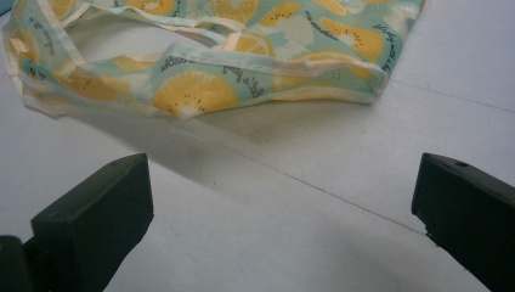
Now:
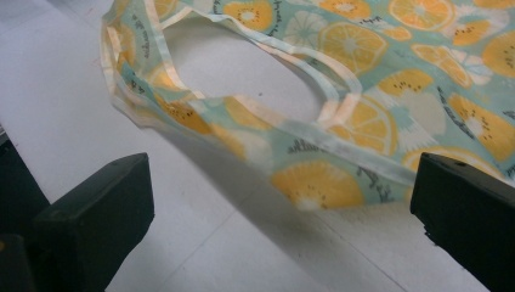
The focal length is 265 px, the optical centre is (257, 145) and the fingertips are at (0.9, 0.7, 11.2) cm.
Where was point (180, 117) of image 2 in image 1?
[81, 88]
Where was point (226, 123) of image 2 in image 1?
[114, 73]
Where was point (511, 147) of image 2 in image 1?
[381, 50]
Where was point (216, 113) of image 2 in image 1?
[104, 67]
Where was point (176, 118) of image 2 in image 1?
[80, 92]
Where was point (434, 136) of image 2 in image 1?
[306, 47]
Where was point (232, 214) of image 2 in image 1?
[149, 167]
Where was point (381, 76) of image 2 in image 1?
[262, 15]
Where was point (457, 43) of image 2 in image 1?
out of view
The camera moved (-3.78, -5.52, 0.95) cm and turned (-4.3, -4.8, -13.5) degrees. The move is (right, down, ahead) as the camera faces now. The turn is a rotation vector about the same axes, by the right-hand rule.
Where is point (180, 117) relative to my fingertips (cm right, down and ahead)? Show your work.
In image 1: (81, 88)
Lens distortion: small
Corrected for the turn = (81, 88) rotated by (4.3, 4.8, 13.5) degrees = (127, 34)
Disparity in y = 34 - 117 = -83 px
Pixels from centre = 34 - 145 = -111 px
Depth = (focal length * move down - pixels from centre * move ahead) / disparity = (265 * (-5.52) - (-111) * 0.95) / (-83) = (-1462.8 - (-105.45)) / (-83) = -1357.35 / (-83) = 16.4 cm
Right of the camera = (x - centre x) * depth / focal length = (180 - 257) * 16.4 / 265 = -4.8 cm
Down from the camera = (y - centre y) * depth / focal length = (117 - 145) * 16.4 / 265 = -1.7 cm
From the fingertips = (right, down, depth) - fingertips = (-4.8, -1.7, 16.4) - (0.9, 0.7, 11.2) = (-5.7, -2.4, 5.2) cm
Between the fingers? no
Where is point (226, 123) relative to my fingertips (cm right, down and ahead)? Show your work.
In image 1: (114, 73)
Lens distortion: small
Corrected for the turn = (114, 73) rotated by (4.3, 4.8, 13.5) degrees = (160, 26)
Disparity in y = 26 - 123 = -97 px
Pixels from centre = 26 - 145 = -119 px
Depth = (focal length * move down - pixels from centre * move ahead) / disparity = (265 * (-5.52) - (-119) * 0.95) / (-97) = (-1462.8 - (-113.05)) / (-97) = -1349.75 / (-97) = 13.9 cm
Right of the camera = (x - centre x) * depth / focal length = (226 - 257) * 13.9 / 265 = -1.6 cm
Down from the camera = (y - centre y) * depth / focal length = (123 - 145) * 13.9 / 265 = -1.2 cm
From the fingertips = (right, down, depth) - fingertips = (-1.6, -1.2, 13.9) - (0.9, 0.7, 11.2) = (-2.5, -1.9, 2.7) cm
Between the fingers? no
